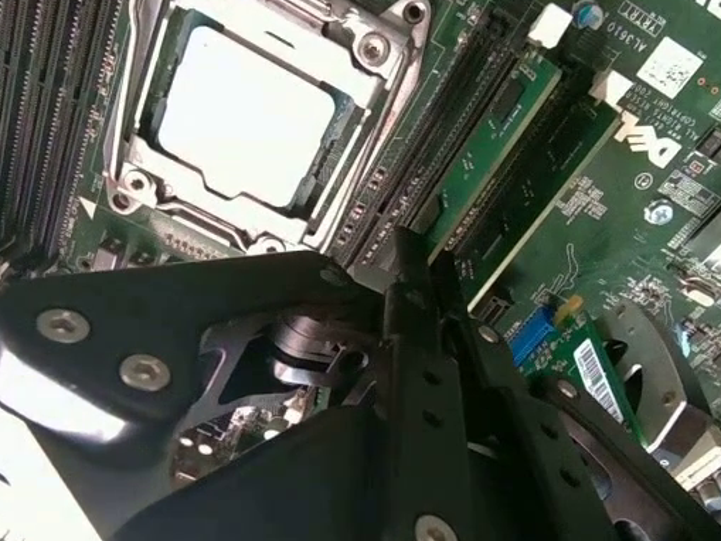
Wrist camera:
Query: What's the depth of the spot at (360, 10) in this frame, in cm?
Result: 14.7 cm.
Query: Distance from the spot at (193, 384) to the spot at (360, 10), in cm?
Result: Around 11.0 cm.
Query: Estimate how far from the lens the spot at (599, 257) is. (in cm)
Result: Approximately 17.8 cm.
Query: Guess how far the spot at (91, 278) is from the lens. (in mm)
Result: About 86 mm.
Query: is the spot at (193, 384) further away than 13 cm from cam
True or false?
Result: False
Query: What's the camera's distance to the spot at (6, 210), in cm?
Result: The camera is 19.2 cm from the spot at (6, 210).
